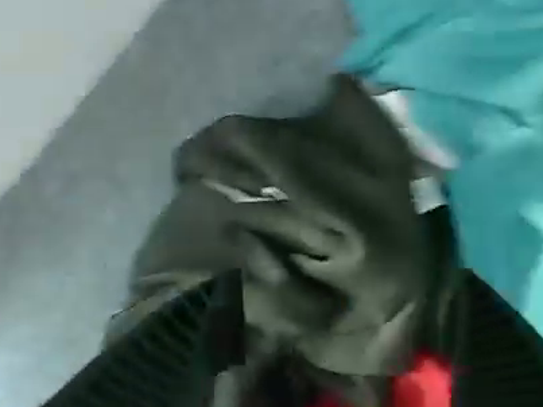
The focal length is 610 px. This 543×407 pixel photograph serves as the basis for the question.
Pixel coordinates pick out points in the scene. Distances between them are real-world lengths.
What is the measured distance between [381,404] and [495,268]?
0.235ft

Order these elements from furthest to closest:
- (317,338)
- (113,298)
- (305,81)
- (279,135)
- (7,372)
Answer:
(7,372) > (113,298) > (305,81) > (279,135) > (317,338)

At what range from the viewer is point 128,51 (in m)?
0.454

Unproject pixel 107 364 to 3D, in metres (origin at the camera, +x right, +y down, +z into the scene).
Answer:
(-0.027, 0.026, 0.101)

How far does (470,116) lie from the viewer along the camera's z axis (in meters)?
0.268

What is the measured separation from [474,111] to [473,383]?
0.645ft

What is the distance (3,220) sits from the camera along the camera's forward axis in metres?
0.532

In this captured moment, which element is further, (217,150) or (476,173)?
(217,150)

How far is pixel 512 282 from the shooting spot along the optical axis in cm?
24.3

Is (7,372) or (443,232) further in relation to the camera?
(7,372)

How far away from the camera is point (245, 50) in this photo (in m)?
0.370

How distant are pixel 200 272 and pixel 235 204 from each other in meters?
0.037

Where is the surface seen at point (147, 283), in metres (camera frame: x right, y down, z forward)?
(-0.065, 0.042, 0.322)

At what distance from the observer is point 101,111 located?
462 mm

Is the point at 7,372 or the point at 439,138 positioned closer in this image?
the point at 439,138

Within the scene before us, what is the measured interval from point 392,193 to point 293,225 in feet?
0.150

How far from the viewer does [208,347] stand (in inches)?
4.46

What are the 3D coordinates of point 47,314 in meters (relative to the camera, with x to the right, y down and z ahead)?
(-0.166, 0.082, 0.457)

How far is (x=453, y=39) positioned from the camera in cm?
28.1

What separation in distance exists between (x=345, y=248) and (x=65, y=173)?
0.981 feet

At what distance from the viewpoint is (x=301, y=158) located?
0.909ft

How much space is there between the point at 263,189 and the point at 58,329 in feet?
0.797

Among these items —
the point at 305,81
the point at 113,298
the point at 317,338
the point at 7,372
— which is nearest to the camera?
the point at 317,338
